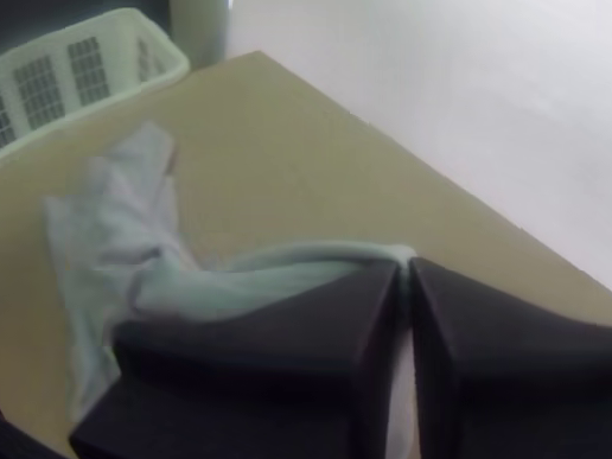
What's the as-the-crow-flies distance from the spot at (139, 26) to the spot at (357, 231), in centimetres? Answer in JSON.
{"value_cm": 67.9}
How far does the spot at (571, 210) lie from the point of view of this shot, in centimetres? Answer in JSON.
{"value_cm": 45.6}
What is the direct line distance between the spot at (361, 94) and the spot at (488, 58), in centimetres? Answer in JSON.
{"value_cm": 27.4}
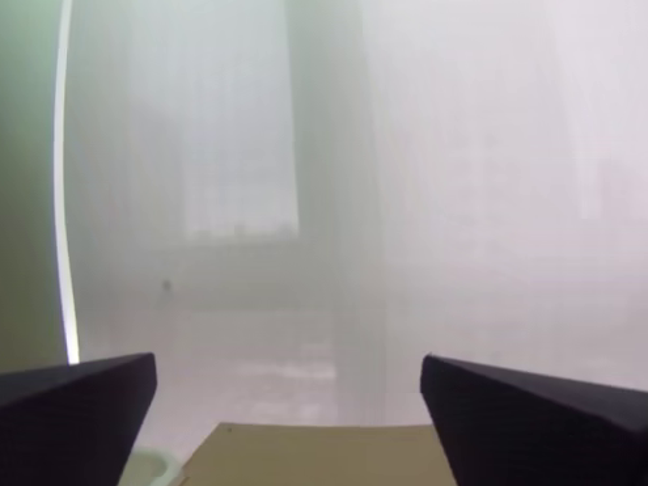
What's the as-the-crow-flies distance from the spot at (118, 220) to the spot at (347, 49), in centimetres? Answer in JSON.
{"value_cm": 49.0}
How far does the spot at (118, 220) lie from the point of view of this shot, in centimetres? Answer in JSON.
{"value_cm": 74.4}
What is the direct line distance between the spot at (522, 339) and the spot at (316, 300), in centimetres? Answer in JSON.
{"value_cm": 32.9}
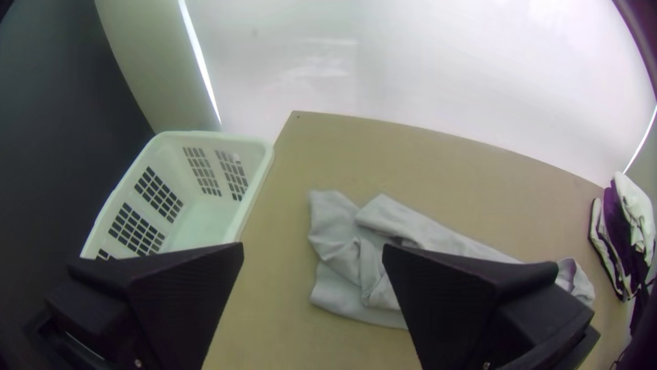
What's the as-the-crow-flies distance from the spot at (346, 331) to the spot at (215, 173), in centimetres? Answer in JSON.
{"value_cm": 53.4}
How far does the spot at (241, 16) lie from the point of view of this shot, in centimetres? Answer in JSON.
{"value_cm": 49.7}
What is the direct line distance between the spot at (486, 210) and the spot at (249, 173), in centimetres? Answer in JSON.
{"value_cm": 54.3}
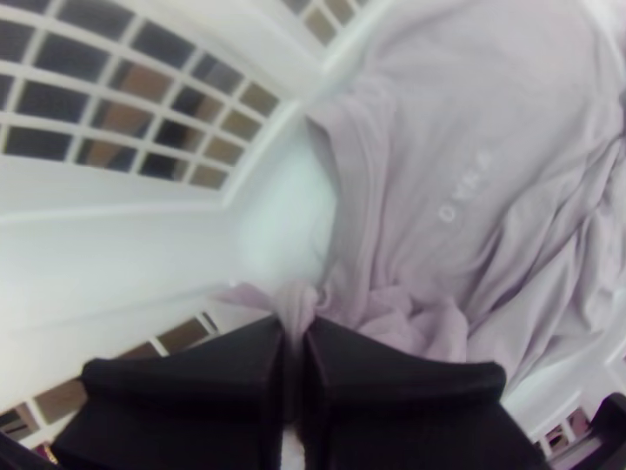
What's the as-the-crow-flies distance from the spot at (289, 236) to the spot at (355, 26), in centimetres? Answer in JSON.
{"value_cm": 16.1}
How far does the spot at (355, 26) lie from the point of view of this shot, in centimetres? Answer in JSON.
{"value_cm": 17.4}
What is the direct line distance between the spot at (240, 49) and the spot at (78, 210), in centimetres? Answer in JSON.
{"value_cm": 12.4}
